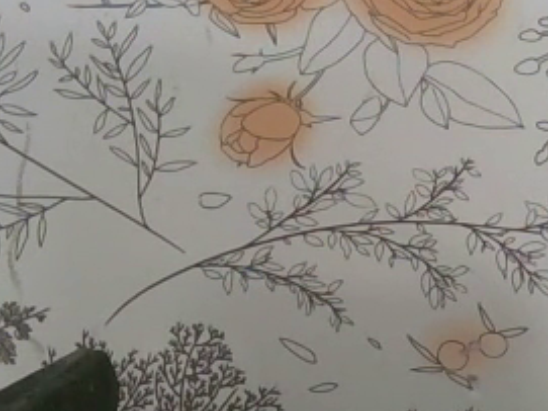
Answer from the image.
Could you estimate how far the surface at [148, 256] is from the camera, in centimetres? Round it.
From where the picture was taken, the surface at [148, 256] is about 18 cm away.
How far into the scene is the surface at [134, 33], counting from the camera, in centimetres? Round it.
The surface at [134, 33] has a depth from the camera of 20 cm.
Camera distance of the surface at [514, 86], in centimetres? Round it.
The camera sees the surface at [514, 86] at a depth of 19 cm.
closer to camera: the surface at [162, 37] or the surface at [162, 379]?
Between the surface at [162, 37] and the surface at [162, 379], the one that comes first in depth is the surface at [162, 379].
